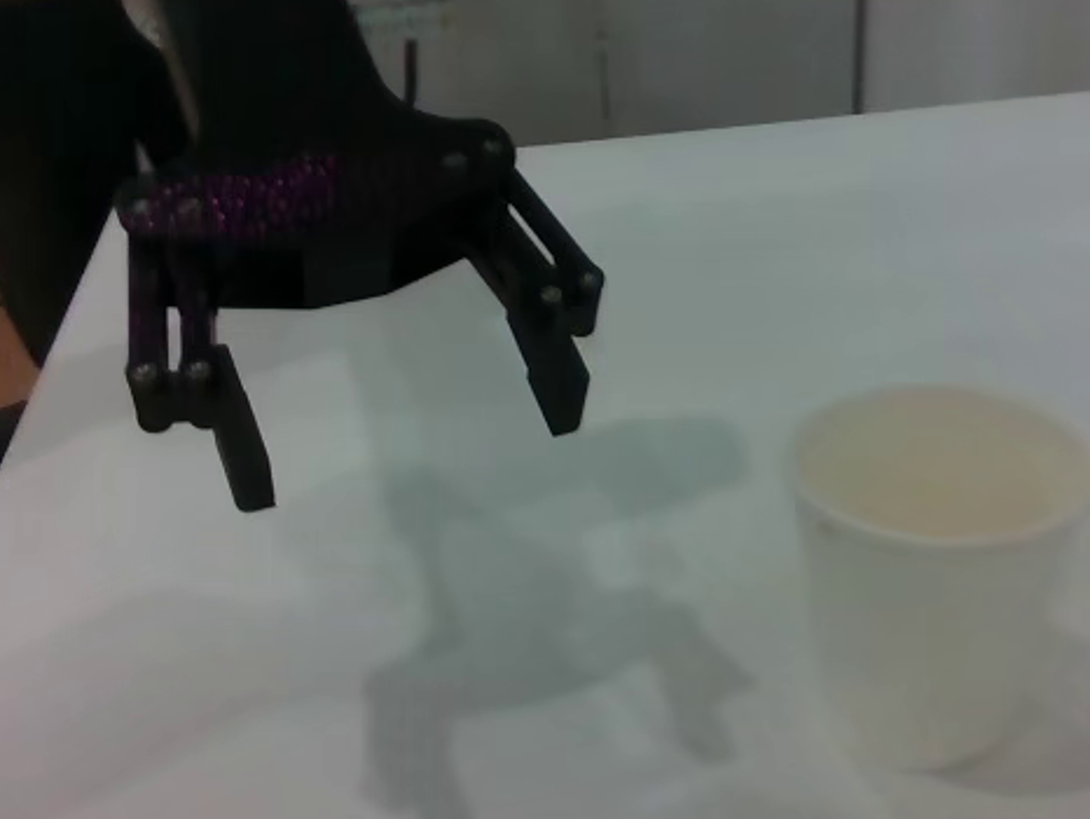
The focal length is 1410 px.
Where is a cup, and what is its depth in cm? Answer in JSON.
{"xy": [943, 494], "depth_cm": 36.8}
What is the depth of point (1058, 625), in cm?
42.4
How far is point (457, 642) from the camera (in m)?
0.425
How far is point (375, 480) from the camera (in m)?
0.497
